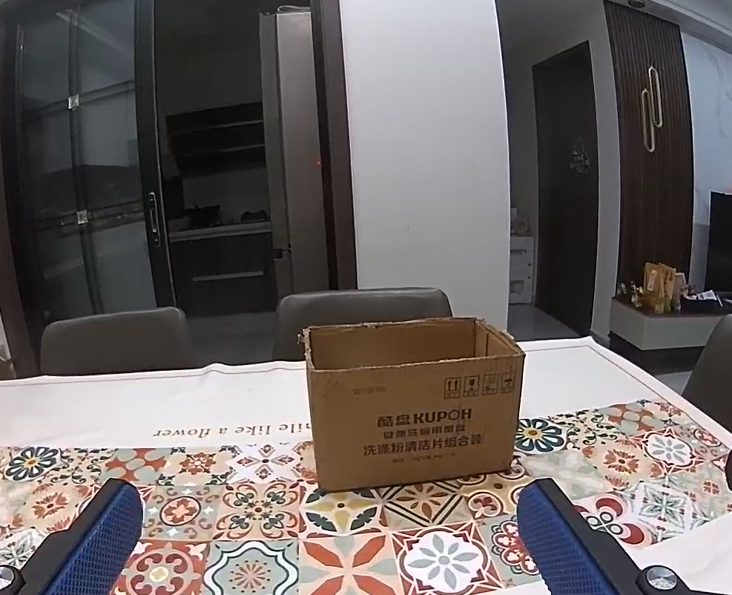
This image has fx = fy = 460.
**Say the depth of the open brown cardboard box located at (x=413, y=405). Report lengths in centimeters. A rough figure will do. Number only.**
46

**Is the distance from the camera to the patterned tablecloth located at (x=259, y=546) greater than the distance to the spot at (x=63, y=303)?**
nope

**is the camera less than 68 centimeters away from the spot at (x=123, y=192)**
nope

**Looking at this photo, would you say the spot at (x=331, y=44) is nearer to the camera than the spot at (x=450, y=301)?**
yep

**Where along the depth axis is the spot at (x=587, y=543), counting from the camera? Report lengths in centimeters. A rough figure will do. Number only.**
8

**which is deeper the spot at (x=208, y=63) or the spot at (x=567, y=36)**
spot at (x=208, y=63)

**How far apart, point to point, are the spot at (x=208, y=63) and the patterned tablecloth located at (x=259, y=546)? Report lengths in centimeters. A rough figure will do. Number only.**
382

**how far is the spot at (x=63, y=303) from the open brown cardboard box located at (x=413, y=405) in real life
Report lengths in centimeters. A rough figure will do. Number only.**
186

